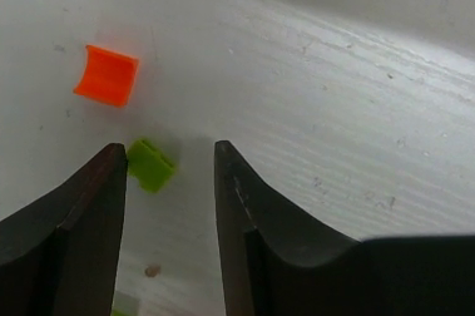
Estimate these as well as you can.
Input: If the photo were rotated 90 degrees clockwise, which would be further left: the green brick at pixel [149, 162] or the orange brick at pixel [107, 74]?
Output: the green brick
Input: In image coordinates where y increases downward, which object has the bigger y value: the green brick at pixel [149, 162] or the orange brick at pixel [107, 74]?
Output: the green brick
